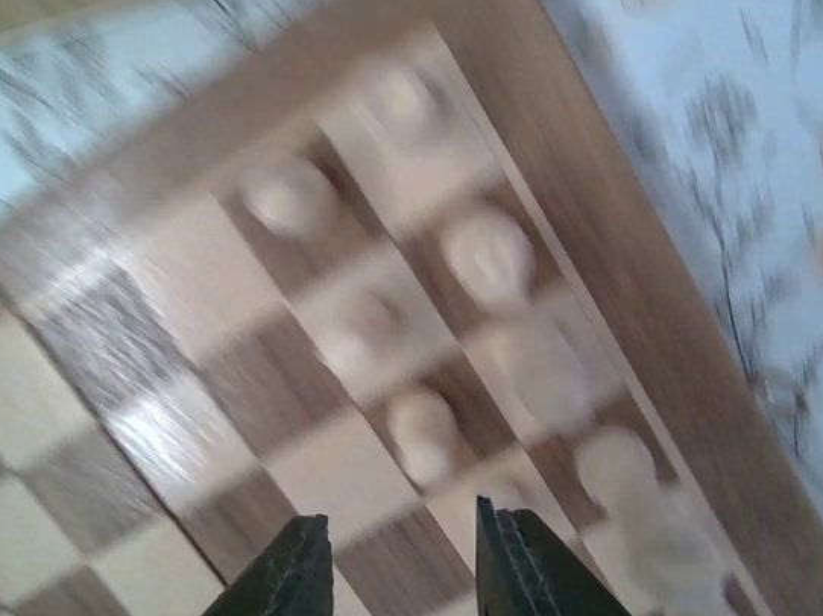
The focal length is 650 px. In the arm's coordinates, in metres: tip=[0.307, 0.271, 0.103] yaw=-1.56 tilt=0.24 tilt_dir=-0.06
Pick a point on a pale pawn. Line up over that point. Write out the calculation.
Pale pawn: at (421, 418)
Where the gripper would land: (416, 433)
Gap right in the image ≈ 0.001 m
Gap up in the image ≈ -0.001 m
Image right, in the arm's axes = (cos(yaw), sin(yaw)) = (cos(-1.56), sin(-1.56)) = (0.011, -1.000)
Image up, in the arm's axes = (-sin(yaw), cos(yaw)) = (1.000, 0.011)
Move = gap right × image right + gap up × image up = 0.001 × (0.011, -1.000) + (-0.001) × (1.000, 0.011) = (-0.001, -0.001) m
New position = tip + move = (0.307, 0.271) + (-0.001, -0.001) = (0.306, 0.270) m
Length of the move = √((-0.001)² + (-0.001)²) = 0.001 m
Lined up to begin with (within 0.02 m)? 0.001 < 0.02, so yes
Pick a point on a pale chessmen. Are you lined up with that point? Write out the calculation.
Pale chessmen: at (290, 194)
Where the gripper would land: (416, 433)
Gap right in the image ≈ -0.028 m
Gap up in the image ≈ 0.050 m
Image right, in the arm's axes = (cos(yaw), sin(yaw)) = (cos(-1.56), sin(-1.56)) = (0.011, -1.000)
Image up, in the arm's axes = (-sin(yaw), cos(yaw)) = (1.000, 0.011)
Move = gap right × image right + gap up × image up = -0.028 × (0.011, -1.000) + 0.050 × (1.000, 0.011) = (0.050, 0.029) m
New position = tip + move = (0.307, 0.271) + (0.050, 0.029) = (0.357, 0.300) m
Length of the move = √(0.050² + 0.029²) = 0.058 m
Lined up (within 0.02 m)? 0.058 ≥ 0.02, so no
